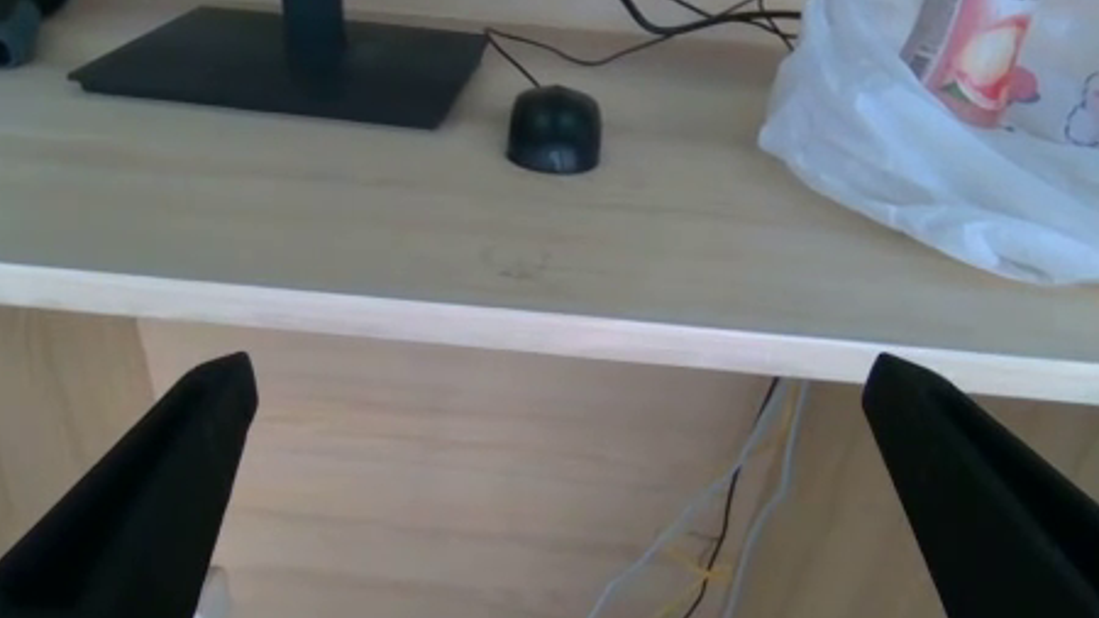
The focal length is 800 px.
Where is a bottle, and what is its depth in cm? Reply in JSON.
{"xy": [965, 62], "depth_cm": 41.5}
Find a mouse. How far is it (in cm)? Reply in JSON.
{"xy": [553, 125], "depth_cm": 40.9}
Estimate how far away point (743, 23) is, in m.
0.621
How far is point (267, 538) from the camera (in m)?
1.058
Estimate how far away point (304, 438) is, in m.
0.941
